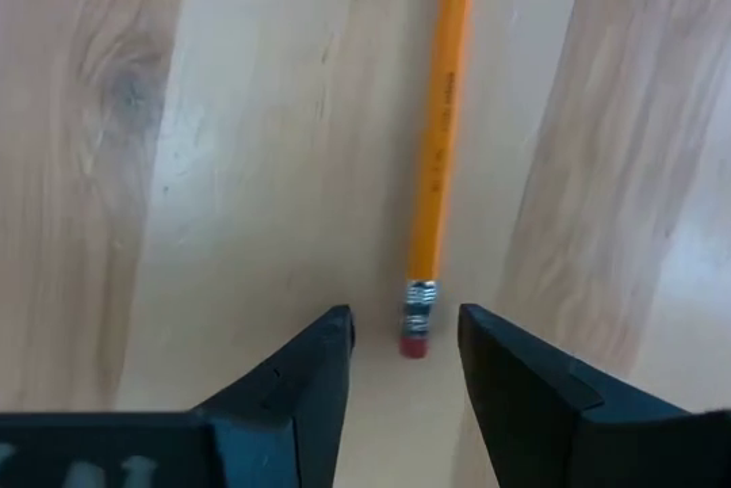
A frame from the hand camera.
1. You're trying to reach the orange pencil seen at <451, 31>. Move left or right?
right
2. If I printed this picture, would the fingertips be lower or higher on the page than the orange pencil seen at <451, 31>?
lower
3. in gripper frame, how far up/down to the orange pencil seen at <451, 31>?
6.8 cm up
